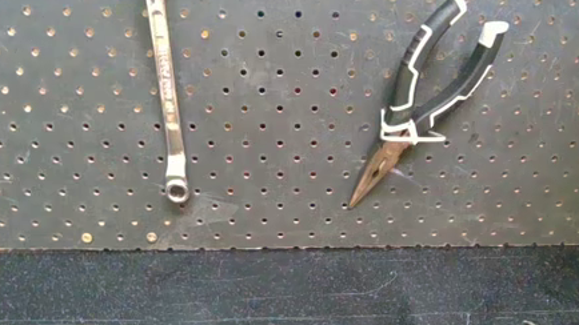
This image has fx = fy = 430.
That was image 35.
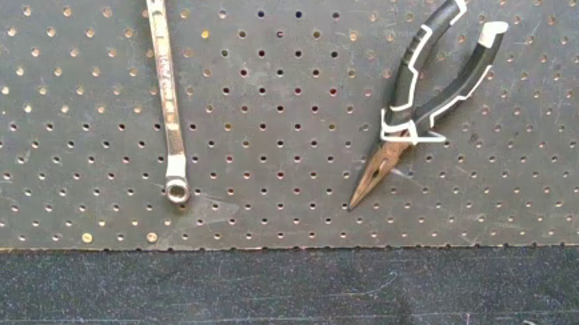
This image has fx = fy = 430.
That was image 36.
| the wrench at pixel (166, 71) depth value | 31 centimetres |
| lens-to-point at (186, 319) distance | 29 centimetres |
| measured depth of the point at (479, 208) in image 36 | 35 centimetres |
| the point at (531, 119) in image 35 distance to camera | 33 centimetres |
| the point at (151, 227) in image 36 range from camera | 35 centimetres |
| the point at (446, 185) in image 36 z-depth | 34 centimetres |
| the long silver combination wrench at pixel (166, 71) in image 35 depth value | 31 centimetres |
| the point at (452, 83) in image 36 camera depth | 31 centimetres |
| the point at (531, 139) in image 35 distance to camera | 33 centimetres |
